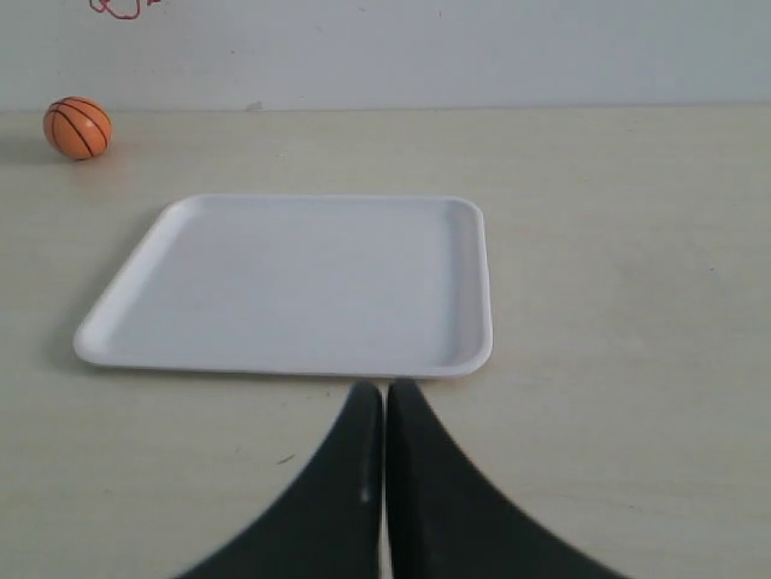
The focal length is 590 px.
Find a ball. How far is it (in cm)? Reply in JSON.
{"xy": [78, 127], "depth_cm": 56.4}
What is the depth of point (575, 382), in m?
0.34
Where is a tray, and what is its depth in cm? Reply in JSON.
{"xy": [122, 344], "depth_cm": 38.1}
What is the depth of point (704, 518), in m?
0.27
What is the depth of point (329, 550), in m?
0.06
